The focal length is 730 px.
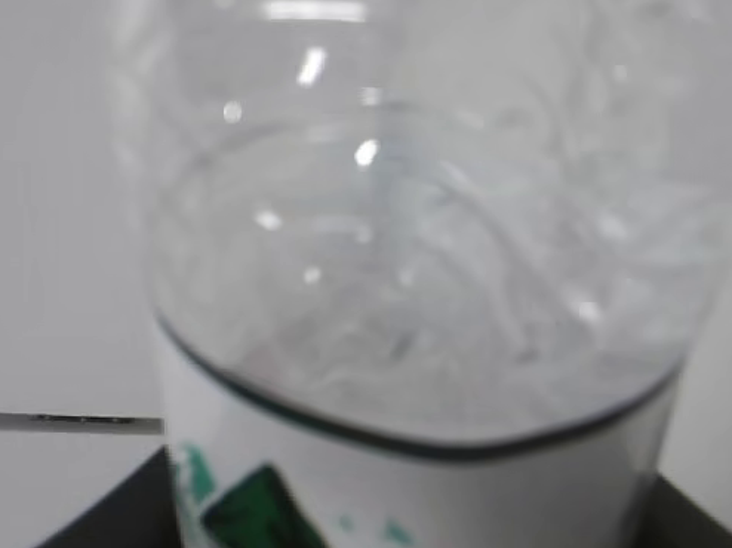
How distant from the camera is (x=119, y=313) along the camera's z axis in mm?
334

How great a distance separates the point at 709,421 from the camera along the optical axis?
29.2 cm

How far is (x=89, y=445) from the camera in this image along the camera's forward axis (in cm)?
33.5

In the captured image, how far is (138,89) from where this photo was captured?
0.306 meters

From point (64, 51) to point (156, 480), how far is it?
0.890 feet

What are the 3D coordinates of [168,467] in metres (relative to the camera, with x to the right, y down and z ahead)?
(-0.026, 0.025, 0.097)

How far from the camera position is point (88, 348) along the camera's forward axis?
0.332 meters

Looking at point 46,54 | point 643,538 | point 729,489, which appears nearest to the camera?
point 643,538

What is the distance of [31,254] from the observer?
1.068 feet

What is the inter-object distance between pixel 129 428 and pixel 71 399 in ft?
0.093

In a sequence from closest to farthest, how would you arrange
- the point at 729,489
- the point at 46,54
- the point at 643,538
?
the point at 643,538, the point at 729,489, the point at 46,54

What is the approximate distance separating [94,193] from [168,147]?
43mm

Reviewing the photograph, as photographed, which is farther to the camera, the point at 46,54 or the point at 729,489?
the point at 46,54

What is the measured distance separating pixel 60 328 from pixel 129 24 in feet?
0.442

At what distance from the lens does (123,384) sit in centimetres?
33.6

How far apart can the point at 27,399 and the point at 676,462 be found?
28.1 centimetres

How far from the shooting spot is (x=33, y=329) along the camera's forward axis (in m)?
0.326

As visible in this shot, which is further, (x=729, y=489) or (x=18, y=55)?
(x=18, y=55)

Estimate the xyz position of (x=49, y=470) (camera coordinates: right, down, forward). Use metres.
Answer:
(-0.139, 0.086, 0.331)

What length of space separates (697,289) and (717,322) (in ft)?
0.057

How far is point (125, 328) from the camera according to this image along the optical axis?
1.099ft

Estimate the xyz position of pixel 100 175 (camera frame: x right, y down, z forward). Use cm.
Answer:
(-11.7, -4.4, 32.6)
